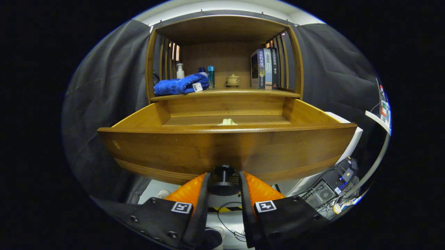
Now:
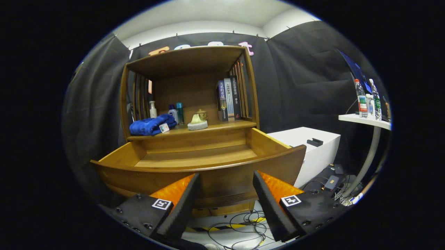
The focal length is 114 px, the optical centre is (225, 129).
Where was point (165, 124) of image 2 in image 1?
[199, 83]
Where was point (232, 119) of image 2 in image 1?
[269, 88]
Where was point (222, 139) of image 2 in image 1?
[259, 107]
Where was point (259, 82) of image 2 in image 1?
[292, 59]
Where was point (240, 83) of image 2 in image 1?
[280, 55]
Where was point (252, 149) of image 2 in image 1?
[292, 121]
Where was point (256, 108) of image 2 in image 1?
[301, 80]
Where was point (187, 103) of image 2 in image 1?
[218, 69]
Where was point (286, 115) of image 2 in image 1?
[314, 97]
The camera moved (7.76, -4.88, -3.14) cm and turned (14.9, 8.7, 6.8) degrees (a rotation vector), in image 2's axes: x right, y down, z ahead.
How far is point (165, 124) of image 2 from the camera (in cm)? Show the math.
Match in image 1: (199, 83)
Lens distortion: too large to triangulate
Depth ≈ 43.7 cm
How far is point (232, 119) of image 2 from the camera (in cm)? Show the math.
Match in image 1: (269, 88)
Lens distortion: too large to triangulate
Depth ≈ 59.6 cm
